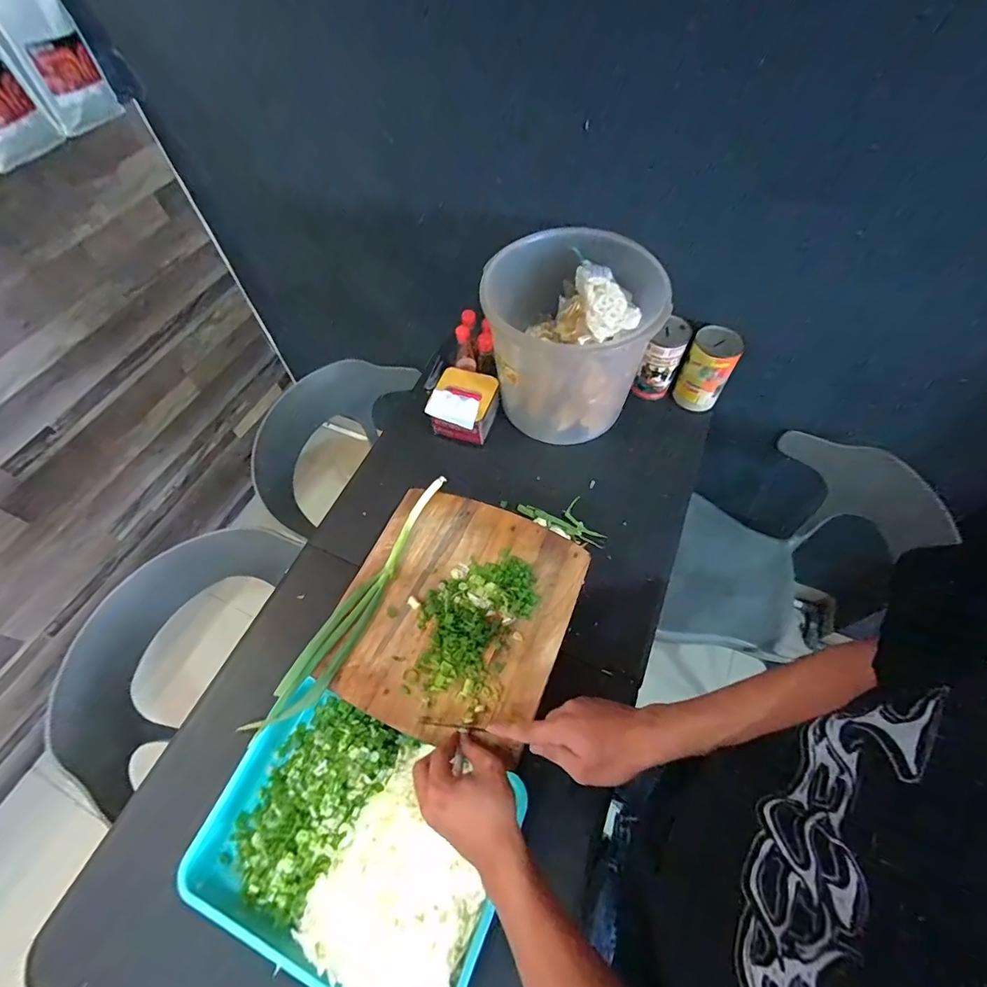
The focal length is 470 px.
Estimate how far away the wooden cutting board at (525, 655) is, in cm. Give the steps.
Endpoints: (499, 507), (414, 738)
True size: about 31.5 cm
Size in the image = sqrt((499 - 414)^2 + (738 - 507)^2) = 246 px
Depth = focal length * true size / size in the image = 470 * 31.5 / 246 = 60.2 cm
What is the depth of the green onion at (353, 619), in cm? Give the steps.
Endpoints: (446, 479), (251, 730)
True size: about 41.2 cm
Size in the image = sqrt((446 - 251)^2 + (730 - 479)^2) = 318 px
Depth = focal length * true size / size in the image = 470 * 41.2 / 318 = 60.9 cm
